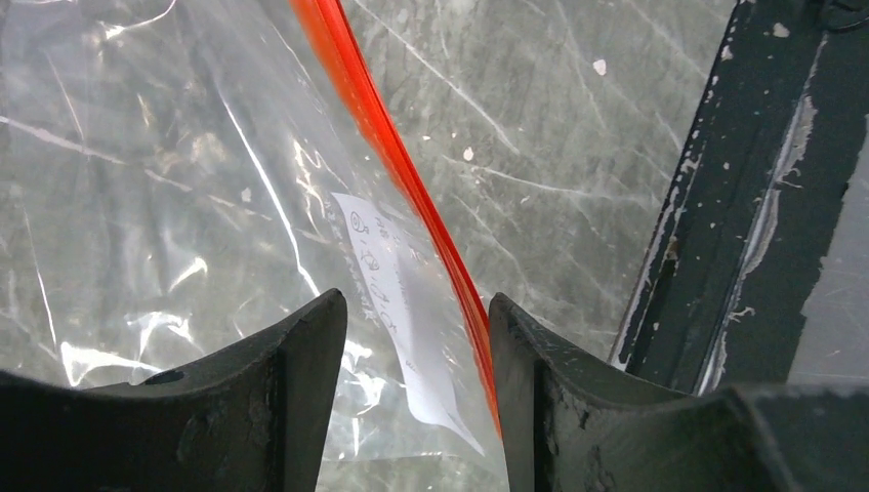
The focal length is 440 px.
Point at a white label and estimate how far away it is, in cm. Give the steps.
Location: (378, 241)
Edge pixels: (364, 200), (446, 426)
Size in the image = √((446 - 364)² + (426 - 200)²) = 240 px
Physical size ≈ 15.3 cm
Distance = focal length × physical size / size in the image = 440 × 15.3 / 240 = 28.1 cm
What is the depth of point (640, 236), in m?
0.292
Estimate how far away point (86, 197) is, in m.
0.269
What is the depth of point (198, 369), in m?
0.084
